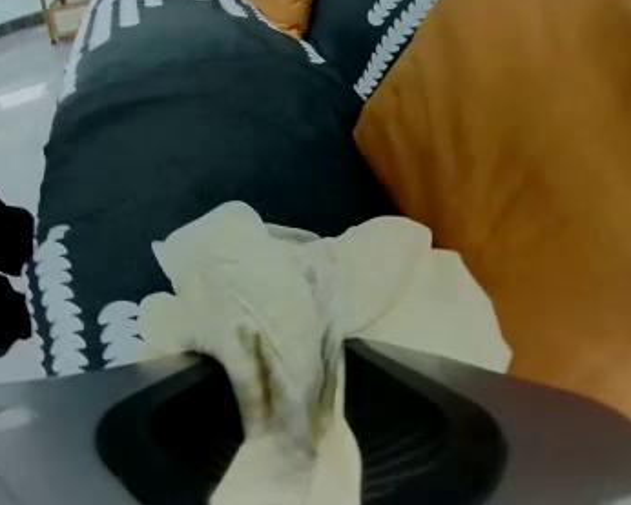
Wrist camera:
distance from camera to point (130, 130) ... 333 mm
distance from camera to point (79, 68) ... 368 mm
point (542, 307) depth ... 203 mm
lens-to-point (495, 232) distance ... 236 mm
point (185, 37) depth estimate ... 449 mm
